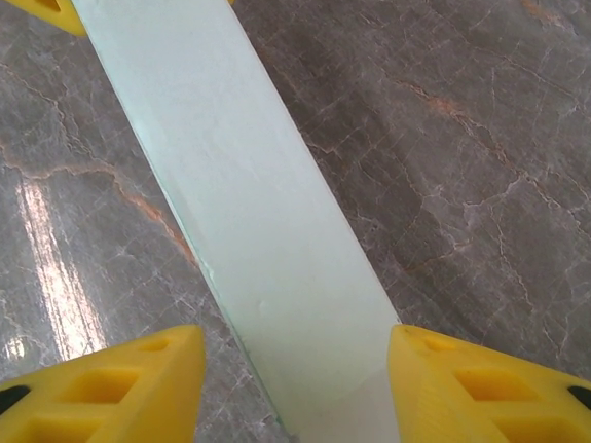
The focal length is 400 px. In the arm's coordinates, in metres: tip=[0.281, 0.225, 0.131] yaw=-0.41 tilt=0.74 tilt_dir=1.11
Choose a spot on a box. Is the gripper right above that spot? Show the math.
Box: at (241, 176)
Where the gripper would land: (296, 342)
Error right in the picture ~ -0.014 m
Error up in the picture ~ 0.041 m
Picture right, in the arm's axes = (cos(yaw), sin(yaw)) = (cos(-0.41), sin(-0.41)) = (0.917, -0.399)
Picture up, in the arm's axes = (-sin(yaw), cos(yaw)) = (0.399, 0.917)
Move = error right * picture right + error up * picture up = -0.014 * (0.917, -0.399) + 0.041 * (0.399, 0.917) = (0.004, 0.043) m
Target = tip + move = (0.281, 0.225) + (0.004, 0.043) = (0.285, 0.268) m
Length of the move = sqrt(0.004**2 + 0.043**2) = 0.043 m
Lined up (within 0.02 m)? 0.043 >= 0.02, so no
